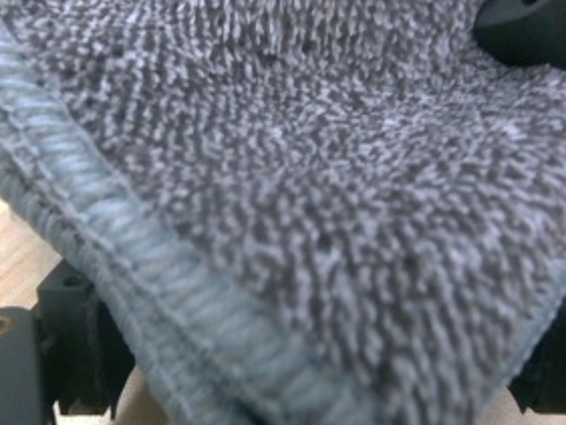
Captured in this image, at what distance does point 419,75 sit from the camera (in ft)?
0.273

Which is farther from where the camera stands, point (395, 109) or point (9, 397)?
point (395, 109)

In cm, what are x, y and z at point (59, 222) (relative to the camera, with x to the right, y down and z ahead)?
(-3.4, 0.2, 6.4)

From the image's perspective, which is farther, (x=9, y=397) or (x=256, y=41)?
(x=256, y=41)

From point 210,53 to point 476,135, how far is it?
4.7cm

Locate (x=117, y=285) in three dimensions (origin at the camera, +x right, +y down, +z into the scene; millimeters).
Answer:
(-23, 10, 60)

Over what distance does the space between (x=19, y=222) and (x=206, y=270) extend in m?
0.084

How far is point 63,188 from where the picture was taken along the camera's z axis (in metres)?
0.059

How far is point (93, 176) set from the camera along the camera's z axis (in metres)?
0.060

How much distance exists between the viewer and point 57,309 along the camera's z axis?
6.2 centimetres

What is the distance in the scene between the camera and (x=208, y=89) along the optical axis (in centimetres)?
7.5

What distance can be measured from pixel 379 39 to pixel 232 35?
28mm

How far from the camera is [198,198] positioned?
0.059 meters

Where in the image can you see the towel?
[287,164]

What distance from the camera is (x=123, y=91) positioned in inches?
2.66

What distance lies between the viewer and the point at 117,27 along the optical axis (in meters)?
0.072

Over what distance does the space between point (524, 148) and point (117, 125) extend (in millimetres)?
60
